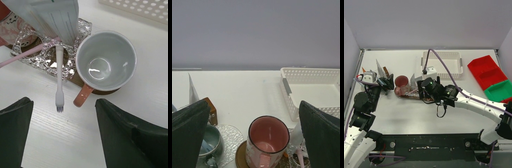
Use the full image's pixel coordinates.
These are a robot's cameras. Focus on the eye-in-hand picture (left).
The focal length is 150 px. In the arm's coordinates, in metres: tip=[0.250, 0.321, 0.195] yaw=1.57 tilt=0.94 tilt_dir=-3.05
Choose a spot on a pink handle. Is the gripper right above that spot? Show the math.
Pink handle: pixel (83, 96)
Going straight down, the gripper lands at: (75, 96)
Error right in the image ≈ 0.019 m
Error up in the image ≈ 0.004 m
Image right, in the arm's axes = (cos(yaw), sin(yaw)) = (cos(1.57), sin(1.57)) = (0.001, 1.000)
Image up, in the arm's axes = (-sin(yaw), cos(yaw)) = (-1.000, 0.001)
Move = error right × image right + error up × image up = 0.019 × (0.001, 1.000) + 0.004 × (-1.000, 0.001) = (-0.004, 0.019) m
New position = tip + move = (0.250, 0.321) + (-0.004, 0.019) = (0.246, 0.340) m
Distance to move = √((-0.004)² + 0.019²) = 0.019 m
Lined up (within 0.02 m)? 0.019 < 0.02, so yes
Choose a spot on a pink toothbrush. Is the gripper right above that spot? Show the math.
Pink toothbrush: pixel (14, 57)
Going straight down, the gripper lands at: (75, 96)
Error right in the image ≈ -0.085 m
Error up in the image ≈ 0.059 m
Image right, in the arm's axes = (cos(yaw), sin(yaw)) = (cos(1.57), sin(1.57)) = (0.001, 1.000)
Image up, in the arm's axes = (-sin(yaw), cos(yaw)) = (-1.000, 0.001)
Move = error right × image right + error up × image up = -0.085 × (0.001, 1.000) + 0.059 × (-1.000, 0.001) = (-0.059, -0.085) m
New position = tip + move = (0.250, 0.321) + (-0.059, -0.085) = (0.191, 0.236) m
Distance to move = √((-0.059)² + (-0.085)²) = 0.103 m
Lined up (within 0.02 m)? 0.103 ≥ 0.02, so no
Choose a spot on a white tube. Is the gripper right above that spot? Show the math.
White tube: pixel (48, 17)
Going straight down, the gripper lands at: (75, 96)
Error right in the image ≈ -0.018 m
Error up in the image ≈ 0.089 m
Image right, in the arm's axes = (cos(yaw), sin(yaw)) = (cos(1.57), sin(1.57)) = (0.001, 1.000)
Image up, in the arm's axes = (-sin(yaw), cos(yaw)) = (-1.000, 0.001)
Move = error right × image right + error up × image up = -0.018 × (0.001, 1.000) + 0.089 × (-1.000, 0.001) = (-0.089, -0.018) m
New position = tip + move = (0.250, 0.321) + (-0.089, -0.018) = (0.161, 0.303) m
Distance to move = √((-0.089)² + (-0.018)²) = 0.091 m
Lined up (within 0.02 m)? 0.091 ≥ 0.02, so no
